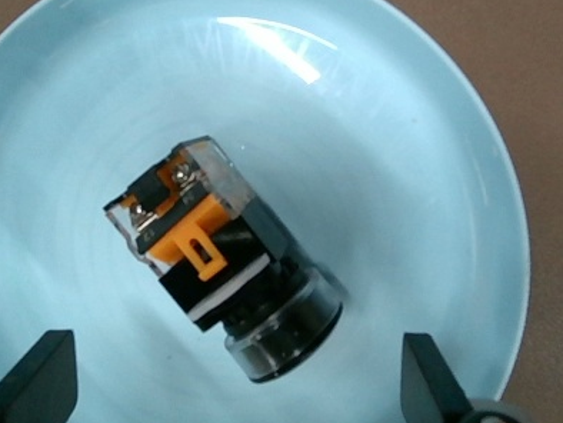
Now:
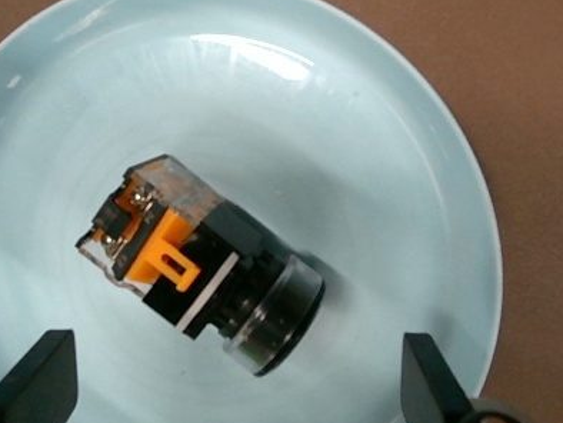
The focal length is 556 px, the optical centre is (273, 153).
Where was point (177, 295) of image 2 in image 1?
[197, 282]
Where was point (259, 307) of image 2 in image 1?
[275, 315]
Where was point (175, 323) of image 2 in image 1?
[186, 310]
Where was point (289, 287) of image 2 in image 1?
[309, 302]
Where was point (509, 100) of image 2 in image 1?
[562, 163]
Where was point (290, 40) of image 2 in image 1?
[363, 52]
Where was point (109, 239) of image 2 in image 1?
[139, 209]
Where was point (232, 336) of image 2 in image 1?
[238, 336]
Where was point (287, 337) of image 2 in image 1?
[297, 352]
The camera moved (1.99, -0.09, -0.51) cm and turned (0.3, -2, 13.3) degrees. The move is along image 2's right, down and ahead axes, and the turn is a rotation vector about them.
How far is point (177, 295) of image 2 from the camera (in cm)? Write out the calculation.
In image 1: (197, 282)
Lens distortion: small
Corrected for the turn = (197, 282) rotated by (-0.3, 2, -13.3) degrees = (248, 296)
Disparity in x = 248 - 177 = 71 px
Pixels from centre = 248 - 273 = -25 px
Depth = (focal length * move right - pixels from centre * move ahead) / disparity = (556 * 1.99 - (-25) * (-0.51)) / 71 = (1106.44 - 12.75) / 71 = 1093.69 / 71 = 15.4 cm
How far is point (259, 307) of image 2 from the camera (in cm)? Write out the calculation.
In image 1: (275, 315)
Lens distortion: small
Corrected for the turn = (275, 315) rotated by (-0.3, 2, -13.3) degrees = (332, 311)
Disparity in x = 332 - 259 = 73 px
Pixels from centre = 332 - 273 = 59 px
Depth = (focal length * move right - pixels from centre * move ahead) / disparity = (556 * 1.99 - 59 * (-0.51)) / 73 = (1106.44 - (-30.09)) / 73 = 1136.53 / 73 = 15.6 cm
